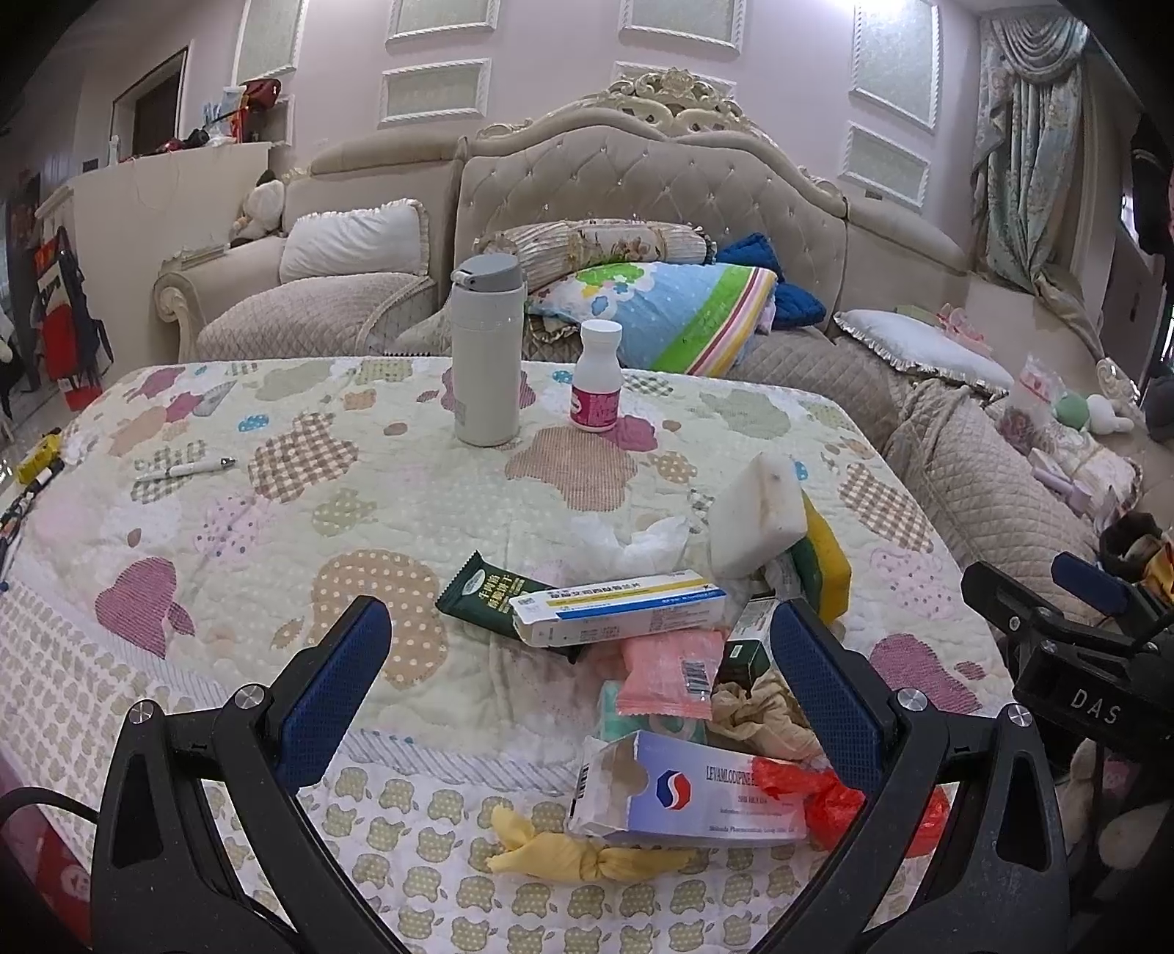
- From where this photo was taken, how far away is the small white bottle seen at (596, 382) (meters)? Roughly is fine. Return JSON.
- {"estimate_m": 0.43}
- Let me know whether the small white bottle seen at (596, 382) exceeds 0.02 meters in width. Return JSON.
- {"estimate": true}
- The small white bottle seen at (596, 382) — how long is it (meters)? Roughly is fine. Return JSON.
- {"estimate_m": 0.11}
